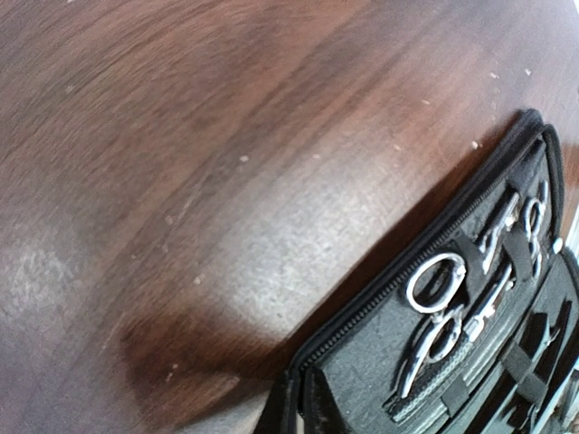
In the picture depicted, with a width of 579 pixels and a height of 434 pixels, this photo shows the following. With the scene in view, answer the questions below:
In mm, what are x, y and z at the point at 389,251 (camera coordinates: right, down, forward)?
(34, 10, 109)

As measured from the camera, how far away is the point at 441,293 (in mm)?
111

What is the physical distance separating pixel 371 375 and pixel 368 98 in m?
0.103

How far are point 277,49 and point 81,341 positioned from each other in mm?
102

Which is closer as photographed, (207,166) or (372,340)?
(207,166)

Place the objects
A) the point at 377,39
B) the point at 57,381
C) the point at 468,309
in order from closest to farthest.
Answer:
1. the point at 57,381
2. the point at 377,39
3. the point at 468,309

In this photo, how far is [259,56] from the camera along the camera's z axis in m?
0.078

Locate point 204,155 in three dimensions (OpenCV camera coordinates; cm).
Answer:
(-2.4, -1.9, 7.6)

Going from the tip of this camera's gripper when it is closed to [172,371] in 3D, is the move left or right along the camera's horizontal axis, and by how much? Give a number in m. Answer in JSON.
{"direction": "left", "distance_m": 0.039}

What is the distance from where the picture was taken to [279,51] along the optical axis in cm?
8.0

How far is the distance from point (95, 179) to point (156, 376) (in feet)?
0.195

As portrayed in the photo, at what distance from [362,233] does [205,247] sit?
0.052 meters

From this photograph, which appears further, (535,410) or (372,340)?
(535,410)

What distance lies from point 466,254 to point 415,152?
4.8 cm

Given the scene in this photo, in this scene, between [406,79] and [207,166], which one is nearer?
[207,166]

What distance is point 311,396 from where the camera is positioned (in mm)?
75

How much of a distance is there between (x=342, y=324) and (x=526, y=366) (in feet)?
0.523

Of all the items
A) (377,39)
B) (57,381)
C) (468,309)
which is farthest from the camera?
(468,309)

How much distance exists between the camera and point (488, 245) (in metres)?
0.125

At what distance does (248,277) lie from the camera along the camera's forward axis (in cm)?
8.7

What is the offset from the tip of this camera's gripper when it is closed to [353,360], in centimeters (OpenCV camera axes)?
(1.9, -0.5, 0.8)

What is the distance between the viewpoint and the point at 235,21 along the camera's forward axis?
0.073m

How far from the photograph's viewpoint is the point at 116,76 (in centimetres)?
6.2

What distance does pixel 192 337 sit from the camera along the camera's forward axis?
82 mm

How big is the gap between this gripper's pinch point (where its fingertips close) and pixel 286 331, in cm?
1.9

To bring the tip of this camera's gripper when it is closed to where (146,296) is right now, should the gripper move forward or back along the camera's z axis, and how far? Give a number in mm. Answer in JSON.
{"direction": "back", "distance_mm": 19}

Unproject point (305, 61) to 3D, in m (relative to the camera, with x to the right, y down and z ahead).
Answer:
(0.003, -0.050, 0.084)
